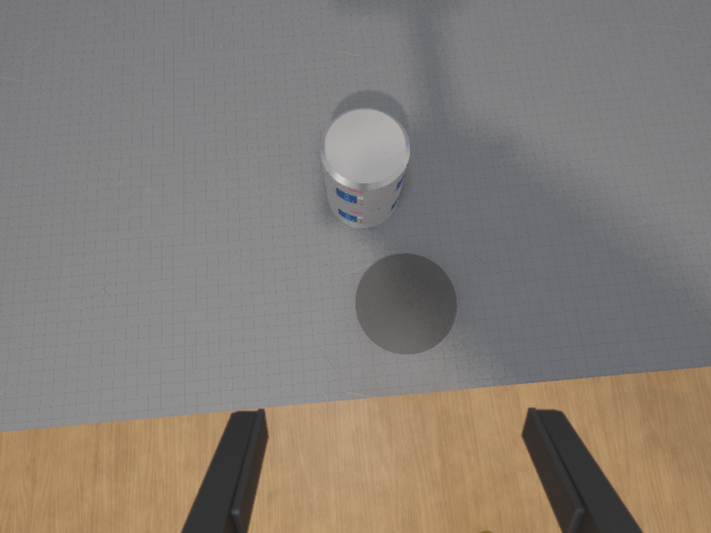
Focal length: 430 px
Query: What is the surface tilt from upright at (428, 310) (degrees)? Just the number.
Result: 90
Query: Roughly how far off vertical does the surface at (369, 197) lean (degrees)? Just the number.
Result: 0
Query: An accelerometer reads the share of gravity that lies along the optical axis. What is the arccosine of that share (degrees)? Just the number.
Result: 12
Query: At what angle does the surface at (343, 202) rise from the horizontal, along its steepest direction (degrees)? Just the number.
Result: 90
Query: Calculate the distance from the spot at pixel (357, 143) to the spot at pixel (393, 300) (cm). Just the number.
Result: 16
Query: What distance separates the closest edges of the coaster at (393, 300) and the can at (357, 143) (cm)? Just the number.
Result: 3
